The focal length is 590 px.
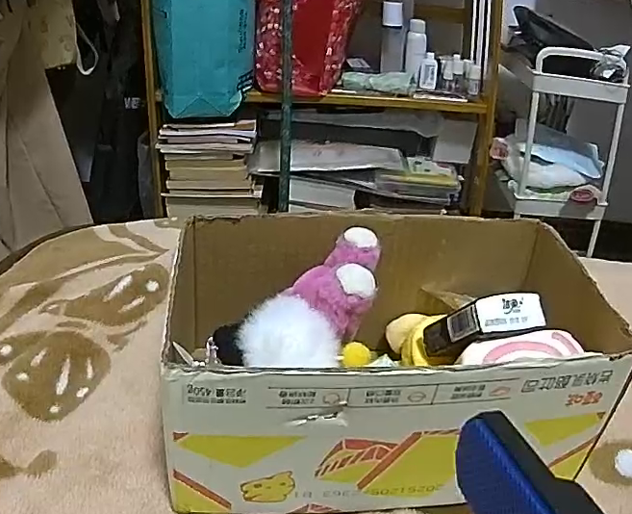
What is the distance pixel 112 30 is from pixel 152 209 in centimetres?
40.8

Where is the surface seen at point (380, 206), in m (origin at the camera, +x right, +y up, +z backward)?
(0.141, 0.108, -1.285)

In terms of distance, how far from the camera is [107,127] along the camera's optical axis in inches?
46.44

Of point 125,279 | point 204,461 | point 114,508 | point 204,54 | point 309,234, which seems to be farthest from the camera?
point 204,54

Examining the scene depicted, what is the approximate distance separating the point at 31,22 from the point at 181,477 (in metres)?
0.992

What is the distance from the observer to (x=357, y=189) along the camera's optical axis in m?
1.238

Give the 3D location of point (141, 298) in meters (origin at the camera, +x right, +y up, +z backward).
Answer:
(-0.149, -0.036, -0.494)

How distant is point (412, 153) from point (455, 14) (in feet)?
1.148

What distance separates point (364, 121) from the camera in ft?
3.958

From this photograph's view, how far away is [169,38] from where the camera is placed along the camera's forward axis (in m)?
1.022

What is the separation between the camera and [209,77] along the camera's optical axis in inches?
41.87

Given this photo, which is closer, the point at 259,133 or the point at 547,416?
the point at 547,416

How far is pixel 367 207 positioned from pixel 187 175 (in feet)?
1.287

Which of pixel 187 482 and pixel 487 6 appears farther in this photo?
pixel 487 6

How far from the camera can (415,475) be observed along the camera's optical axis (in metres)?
0.295

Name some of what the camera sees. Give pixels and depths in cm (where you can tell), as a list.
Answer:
- pink plush (337, 287): 30.1 cm
- yellow toy (413, 334): 38.0 cm
- white fluffy toy (290, 334): 28.8 cm
- white trolley (565, 130): 124.4 cm
- pink-and-white roll cushion (513, 348)
- cardboard box (390, 448): 28.0 cm

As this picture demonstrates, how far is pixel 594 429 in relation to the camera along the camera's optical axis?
303 millimetres

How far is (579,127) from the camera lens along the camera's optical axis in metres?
1.254
